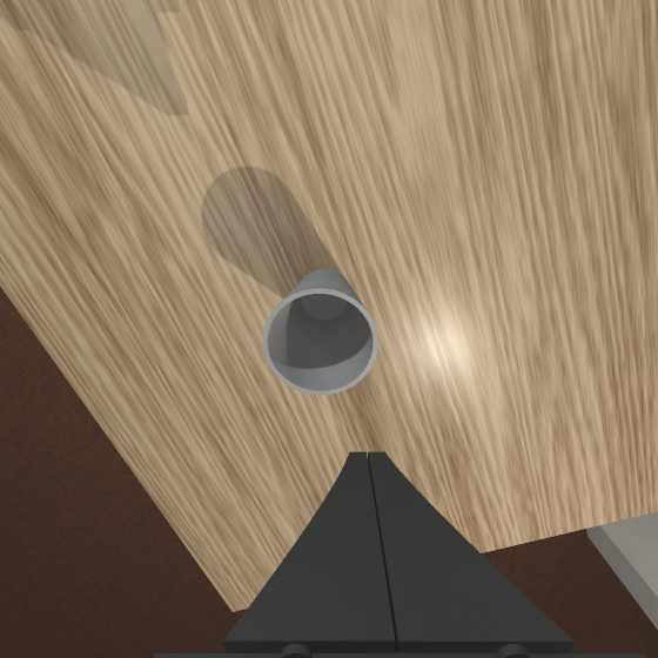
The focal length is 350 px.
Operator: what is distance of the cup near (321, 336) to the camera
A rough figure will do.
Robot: 290 mm
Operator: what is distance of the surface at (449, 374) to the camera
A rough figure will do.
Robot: 341 mm
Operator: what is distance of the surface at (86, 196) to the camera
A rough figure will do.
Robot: 288 mm
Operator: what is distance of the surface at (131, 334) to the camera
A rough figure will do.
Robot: 331 mm
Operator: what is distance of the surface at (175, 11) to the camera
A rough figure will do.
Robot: 244 mm
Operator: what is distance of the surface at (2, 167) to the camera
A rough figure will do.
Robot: 281 mm
